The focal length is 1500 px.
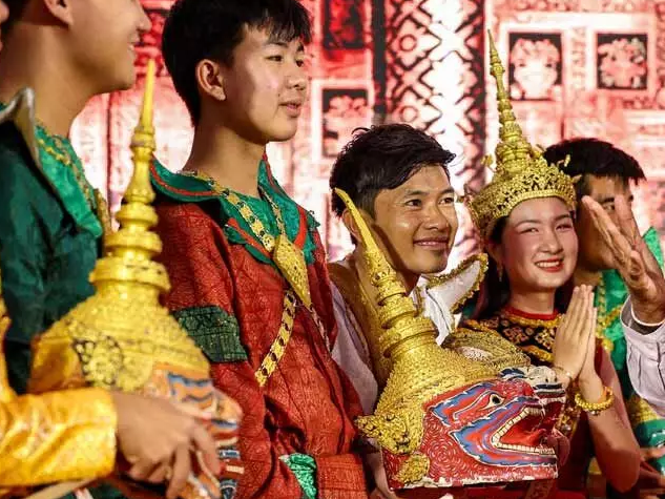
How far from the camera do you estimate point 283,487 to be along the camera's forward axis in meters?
2.54

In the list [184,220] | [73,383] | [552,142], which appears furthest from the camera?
[552,142]

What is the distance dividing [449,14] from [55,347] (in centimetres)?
421

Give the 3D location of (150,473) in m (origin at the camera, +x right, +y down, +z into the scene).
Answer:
(-0.21, 0.26, 1.74)

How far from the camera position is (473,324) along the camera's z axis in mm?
3655

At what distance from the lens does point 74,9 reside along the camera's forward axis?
89.3 inches

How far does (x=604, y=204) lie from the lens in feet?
14.0

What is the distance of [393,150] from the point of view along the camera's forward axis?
359 centimetres

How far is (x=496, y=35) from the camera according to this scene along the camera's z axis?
5.80m

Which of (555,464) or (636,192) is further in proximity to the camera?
(636,192)

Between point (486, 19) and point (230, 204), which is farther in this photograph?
point (486, 19)

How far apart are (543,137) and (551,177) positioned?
2.15 meters

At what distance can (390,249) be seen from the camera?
11.7 ft

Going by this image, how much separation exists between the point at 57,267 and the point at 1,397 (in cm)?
42

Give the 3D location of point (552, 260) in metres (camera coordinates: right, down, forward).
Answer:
(0.53, 0.03, 3.61)

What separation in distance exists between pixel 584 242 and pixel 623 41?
2.02m

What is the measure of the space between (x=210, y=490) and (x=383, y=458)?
2.92 feet

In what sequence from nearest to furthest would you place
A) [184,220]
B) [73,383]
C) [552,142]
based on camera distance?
[73,383]
[184,220]
[552,142]

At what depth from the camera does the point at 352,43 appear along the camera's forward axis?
227 inches

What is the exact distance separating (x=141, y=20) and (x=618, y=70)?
381 centimetres

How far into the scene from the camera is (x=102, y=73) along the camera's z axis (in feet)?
7.48

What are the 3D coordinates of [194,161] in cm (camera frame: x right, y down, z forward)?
(-26, -17, 289)

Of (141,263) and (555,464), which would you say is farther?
(555,464)
